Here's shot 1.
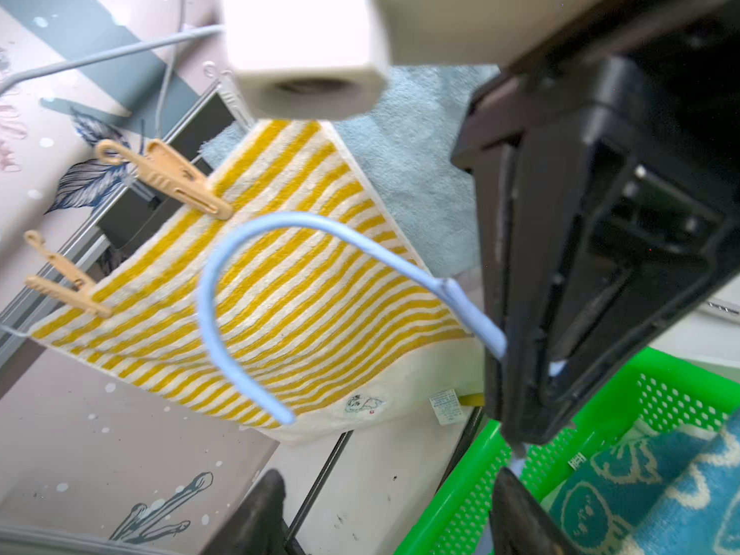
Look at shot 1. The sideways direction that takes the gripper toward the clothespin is left.
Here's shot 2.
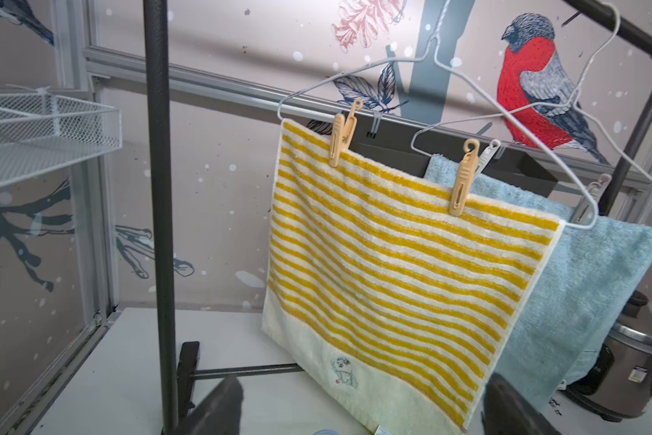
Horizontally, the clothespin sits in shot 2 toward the right.
